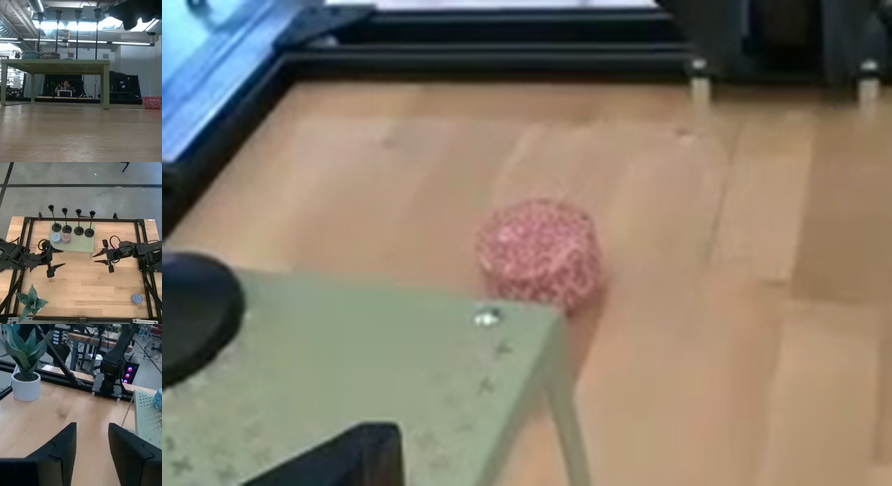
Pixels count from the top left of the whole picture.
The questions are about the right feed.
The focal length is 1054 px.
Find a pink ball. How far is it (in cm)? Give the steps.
Location: (540, 254)
Endpoints: (478, 255), (601, 255)
Size in pixels = 601 - 478 = 123 px
Physical size: about 6.3 cm
Depth = focal length * physical size / size in pixels = 1054 * 6.3 / 123 = 54.0 cm
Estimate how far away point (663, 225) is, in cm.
59.9
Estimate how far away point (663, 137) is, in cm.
66.8
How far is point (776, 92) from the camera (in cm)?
69.2
